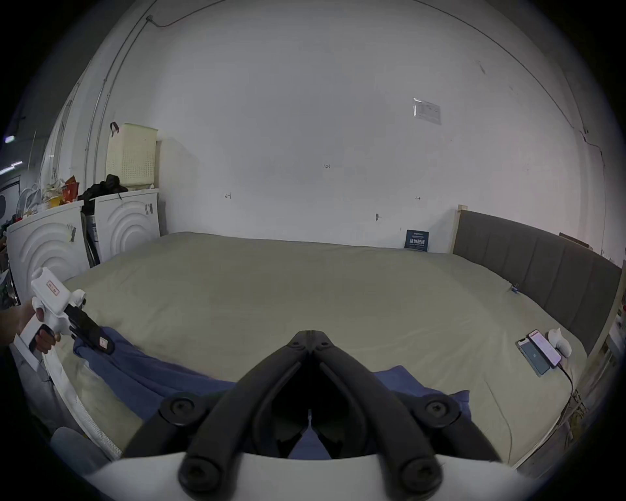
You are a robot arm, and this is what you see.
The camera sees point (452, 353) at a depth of 289 millimetres.
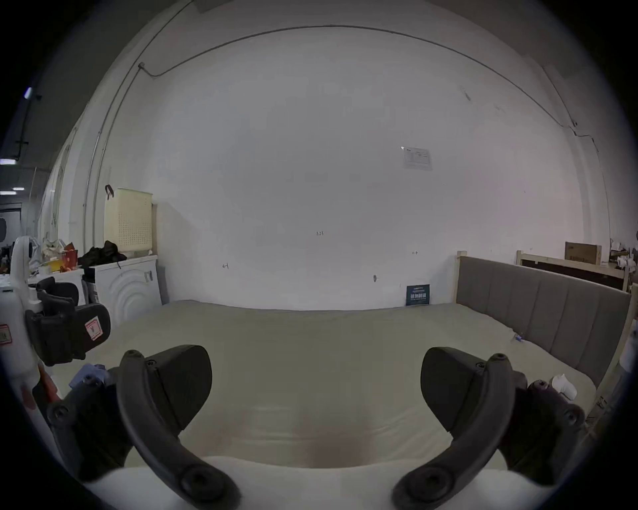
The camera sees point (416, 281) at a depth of 1129 millimetres.
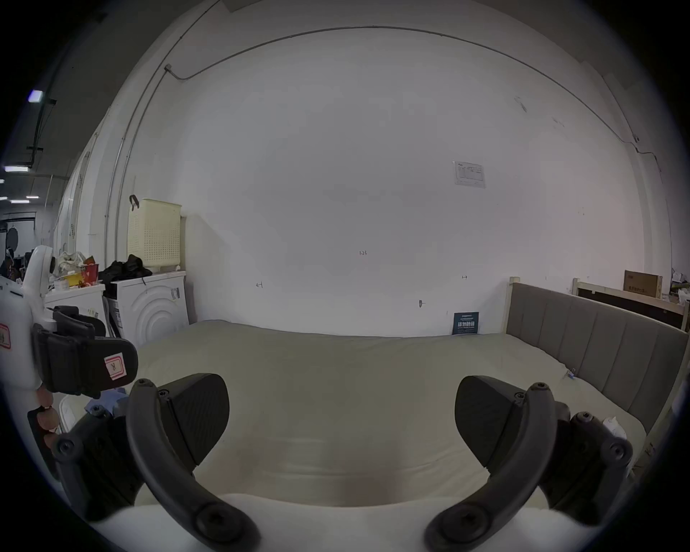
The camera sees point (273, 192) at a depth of 1139 millimetres.
